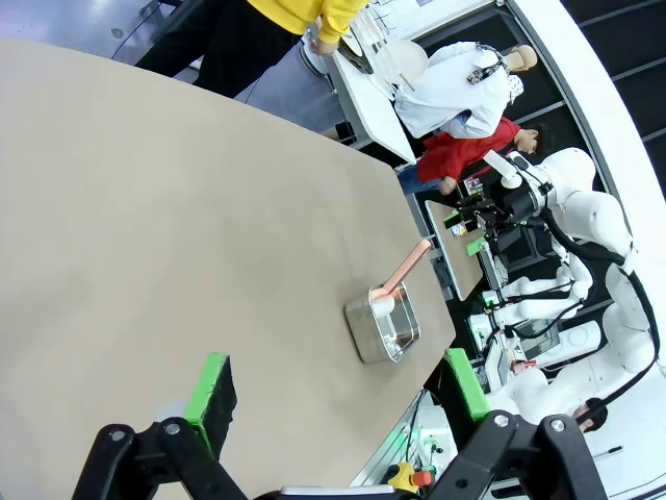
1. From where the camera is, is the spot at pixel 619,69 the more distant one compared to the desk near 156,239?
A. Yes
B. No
A.
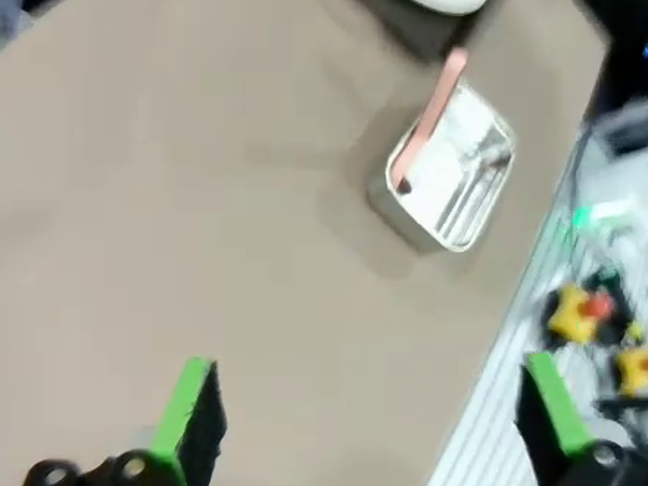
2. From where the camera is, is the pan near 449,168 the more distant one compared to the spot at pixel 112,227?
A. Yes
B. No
A.
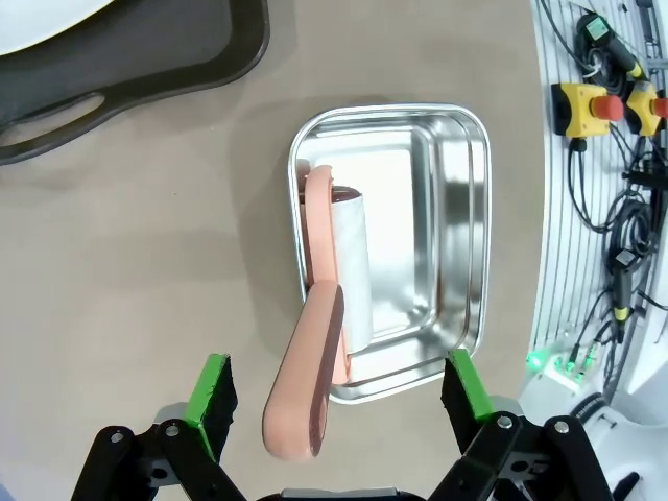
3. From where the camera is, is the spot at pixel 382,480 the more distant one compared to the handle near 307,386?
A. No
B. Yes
B.
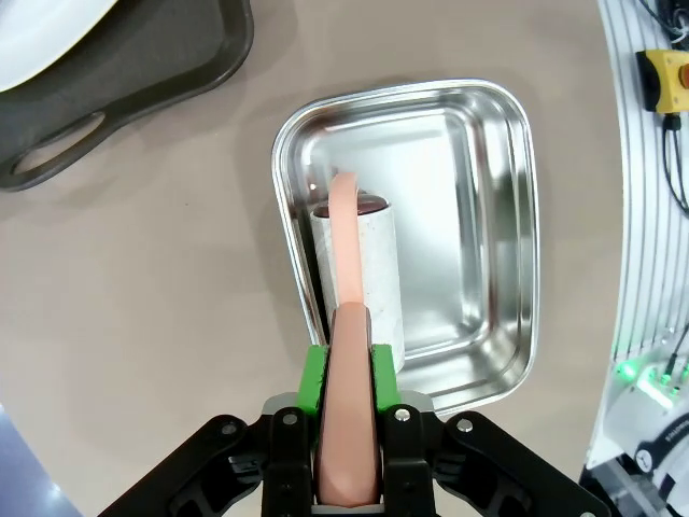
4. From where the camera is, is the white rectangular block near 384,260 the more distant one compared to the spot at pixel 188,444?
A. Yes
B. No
A.
